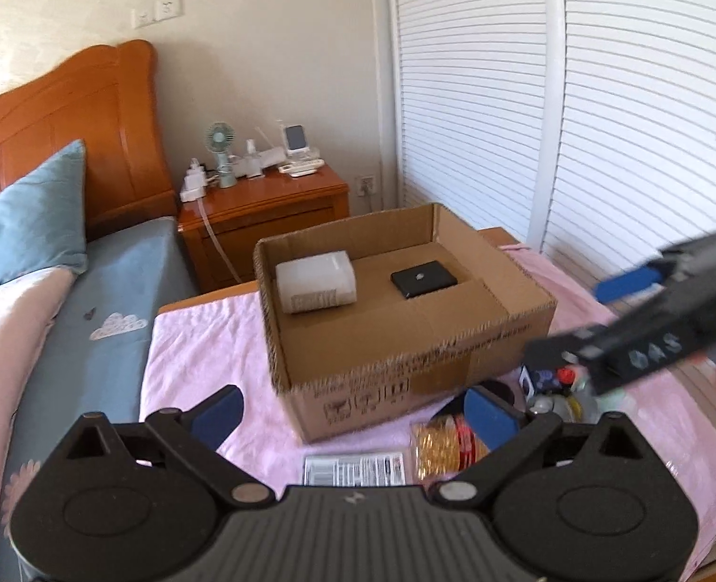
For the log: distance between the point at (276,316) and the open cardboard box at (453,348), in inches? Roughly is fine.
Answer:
8 inches
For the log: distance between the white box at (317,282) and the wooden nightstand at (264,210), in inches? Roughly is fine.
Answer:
23 inches
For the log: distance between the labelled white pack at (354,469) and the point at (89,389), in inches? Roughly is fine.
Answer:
18 inches
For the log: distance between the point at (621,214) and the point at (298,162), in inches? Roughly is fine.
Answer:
36 inches
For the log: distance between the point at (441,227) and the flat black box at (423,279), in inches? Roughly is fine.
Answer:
4 inches
